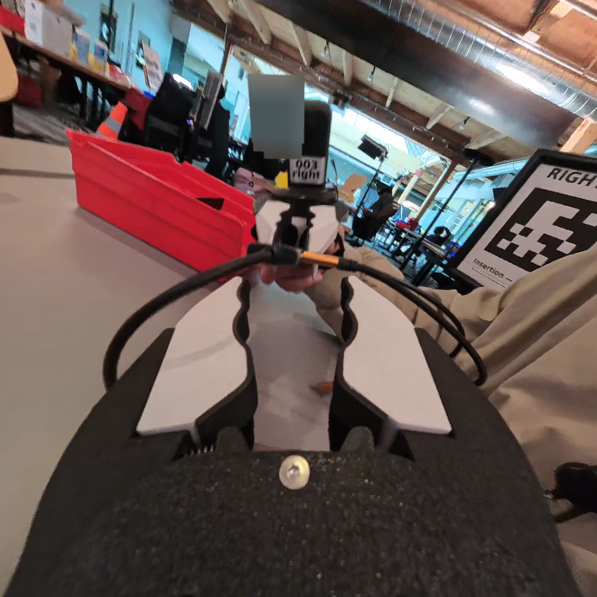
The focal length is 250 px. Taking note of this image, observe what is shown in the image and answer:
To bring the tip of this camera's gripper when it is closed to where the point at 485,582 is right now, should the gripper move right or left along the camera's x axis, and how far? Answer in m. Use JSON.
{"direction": "right", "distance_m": 0.029}

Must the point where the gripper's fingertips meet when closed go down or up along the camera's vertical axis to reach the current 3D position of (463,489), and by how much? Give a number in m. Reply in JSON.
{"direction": "down", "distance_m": 0.048}

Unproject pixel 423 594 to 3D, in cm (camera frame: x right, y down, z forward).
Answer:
(1.8, 4.3, 3.6)

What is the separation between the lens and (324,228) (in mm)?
199

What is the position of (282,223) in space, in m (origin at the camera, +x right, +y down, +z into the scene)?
(-0.014, -0.063, 0.210)

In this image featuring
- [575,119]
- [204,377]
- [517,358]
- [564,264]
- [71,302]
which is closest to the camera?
[204,377]

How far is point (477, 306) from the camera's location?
390 millimetres

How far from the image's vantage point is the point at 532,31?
103.93 inches

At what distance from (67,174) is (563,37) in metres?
4.80

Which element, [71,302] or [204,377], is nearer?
[204,377]

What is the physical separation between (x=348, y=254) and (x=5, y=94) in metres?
0.46

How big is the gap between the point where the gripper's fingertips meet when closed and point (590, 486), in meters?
0.27

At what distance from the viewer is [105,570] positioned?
38 millimetres

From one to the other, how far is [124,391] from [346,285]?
0.297 feet

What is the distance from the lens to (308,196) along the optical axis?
265 mm

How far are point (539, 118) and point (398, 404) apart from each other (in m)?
4.93

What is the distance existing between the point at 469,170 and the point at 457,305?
12.331 ft

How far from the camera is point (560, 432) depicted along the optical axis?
0.746 feet

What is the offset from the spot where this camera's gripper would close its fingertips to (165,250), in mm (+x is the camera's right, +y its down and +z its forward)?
(-203, -64, 242)

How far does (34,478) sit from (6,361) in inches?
3.55

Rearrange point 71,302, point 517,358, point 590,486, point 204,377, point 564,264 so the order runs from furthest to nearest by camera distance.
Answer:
point 564,264
point 517,358
point 71,302
point 590,486
point 204,377

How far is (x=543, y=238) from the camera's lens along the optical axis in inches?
20.11

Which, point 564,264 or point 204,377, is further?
point 564,264

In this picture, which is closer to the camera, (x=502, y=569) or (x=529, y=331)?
(x=502, y=569)

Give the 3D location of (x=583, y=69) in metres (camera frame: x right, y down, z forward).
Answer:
(2.990, -2.406, 2.631)

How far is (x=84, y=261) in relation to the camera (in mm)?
295

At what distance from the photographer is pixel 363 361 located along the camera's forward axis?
7.8cm
